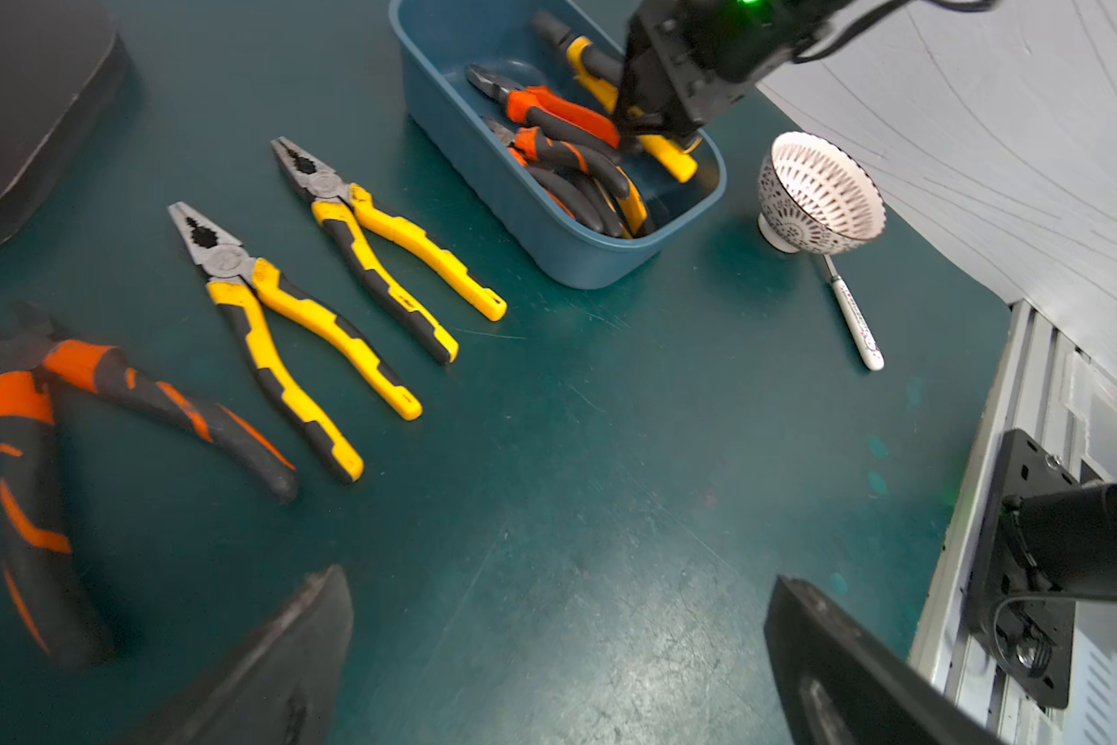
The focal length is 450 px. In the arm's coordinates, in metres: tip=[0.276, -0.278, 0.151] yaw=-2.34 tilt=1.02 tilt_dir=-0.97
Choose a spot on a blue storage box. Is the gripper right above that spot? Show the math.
Blue storage box: at (459, 22)
Spot straight below the gripper: (470, 616)
Offset right in the image: about -0.051 m
Offset up in the image: about 0.378 m
Image right, in the arm's axes = (cos(yaw), sin(yaw)) = (cos(-2.34), sin(-2.34)) = (-0.696, -0.718)
Image up, in the arm's axes = (-sin(yaw), cos(yaw)) = (0.718, -0.696)
Move = offset right * image right + offset up * image up = -0.051 * (-0.696, -0.718) + 0.378 * (0.718, -0.696) = (0.307, -0.226) m
Target = tip + move = (0.276, -0.278) + (0.307, -0.226) = (0.583, -0.504) m
Length of the move = sqrt(0.307^2 + (-0.226)^2) = 0.381 m
Lined up (within 0.02 m)? 0.381 >= 0.02, so no
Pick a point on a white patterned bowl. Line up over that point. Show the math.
White patterned bowl: at (820, 196)
Spot straight below the gripper: (470, 616)
Offset right in the image: about 0.287 m
Offset up in the image: about 0.319 m
Image right, in the arm's axes = (cos(yaw), sin(yaw)) = (cos(-2.34), sin(-2.34)) = (-0.696, -0.718)
Image up, in the arm's axes = (-sin(yaw), cos(yaw)) = (0.718, -0.696)
Move = offset right * image right + offset up * image up = 0.287 * (-0.696, -0.718) + 0.319 * (0.718, -0.696) = (0.029, -0.428) m
Target = tip + move = (0.276, -0.278) + (0.029, -0.428) = (0.305, -0.706) m
Length of the move = sqrt(0.029^2 + (-0.428)^2) = 0.429 m
Lined up already (within 0.02 m)? 0.429 >= 0.02, so no
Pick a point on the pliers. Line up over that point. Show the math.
Pliers: at (336, 198)
Spot straight below the gripper: (470, 616)
Offset right in the image: about -0.104 m
Offset up in the image: about 0.210 m
Image right, in the arm's axes = (cos(yaw), sin(yaw)) = (cos(-2.34), sin(-2.34)) = (-0.696, -0.718)
Image up, in the arm's axes = (-sin(yaw), cos(yaw)) = (0.718, -0.696)
Move = offset right * image right + offset up * image up = -0.104 * (-0.696, -0.718) + 0.210 * (0.718, -0.696) = (0.223, -0.071) m
Target = tip + move = (0.276, -0.278) + (0.223, -0.071) = (0.499, -0.349) m
Length of the move = sqrt(0.223^2 + (-0.071)^2) = 0.234 m
Lined up already (within 0.02 m)? 0.234 >= 0.02, so no
